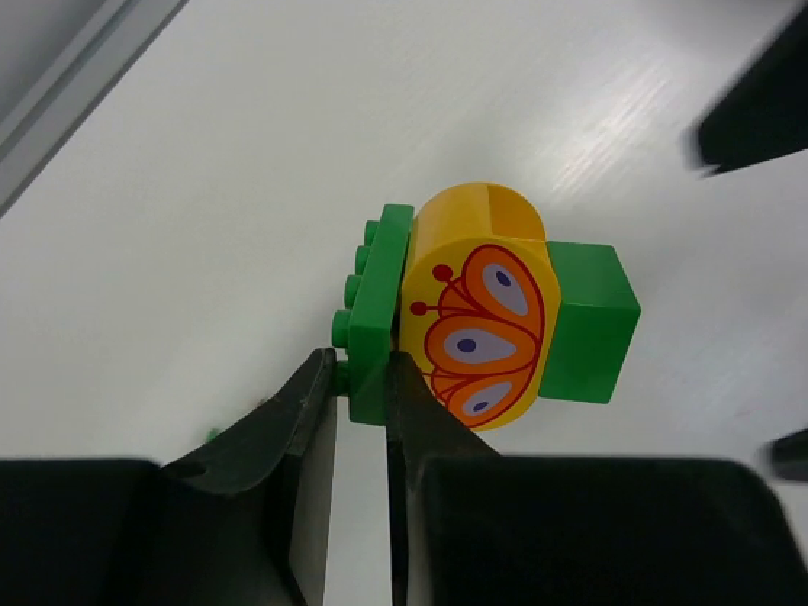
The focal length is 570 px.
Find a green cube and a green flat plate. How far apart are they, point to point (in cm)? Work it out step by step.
Green cube: at (589, 319), depth: about 13.7 cm
Green flat plate: at (382, 295), depth: about 13.6 cm
Offset across the image: about 5.0 cm
Depth offset = 13.7 - 13.6 = 0.1 cm
Straight-line distance = sqrt(offset across the image^2 + depth offset^2) = sqrt(5.0^2 + 0.1^2) = 5.0 cm
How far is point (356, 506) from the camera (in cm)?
36.4
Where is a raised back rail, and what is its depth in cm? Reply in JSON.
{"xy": [44, 106], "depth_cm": 39.0}
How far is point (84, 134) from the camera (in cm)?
37.1
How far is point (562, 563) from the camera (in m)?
0.030
